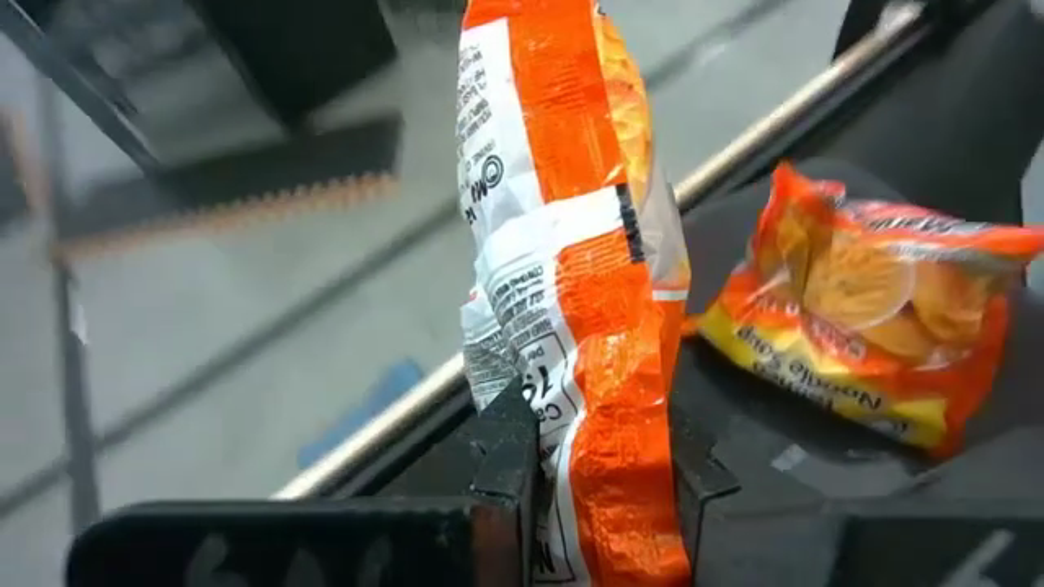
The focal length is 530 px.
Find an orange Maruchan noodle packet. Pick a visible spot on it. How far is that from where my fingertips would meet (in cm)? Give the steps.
Where the fingertips would meet: pixel (575, 390), depth ~ 11.0 cm
Orange Maruchan noodle packet: pixel (857, 312), depth ~ 21.6 cm
Forward = object depth - fingertip depth = 21.6 - 11.0 = 10.6 cm
Right of the fingertips ~ 12.6 cm
Down from the fingertips ~ -1.3 cm
Straight-line distance = sqrt(forward**2 + right**2 + down**2) = sqrt(10.6**2 + 12.6**2 + (-1.3)**2) = 16.5 cm
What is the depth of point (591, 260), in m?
0.076
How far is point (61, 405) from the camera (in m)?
1.527
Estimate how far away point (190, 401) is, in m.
1.433
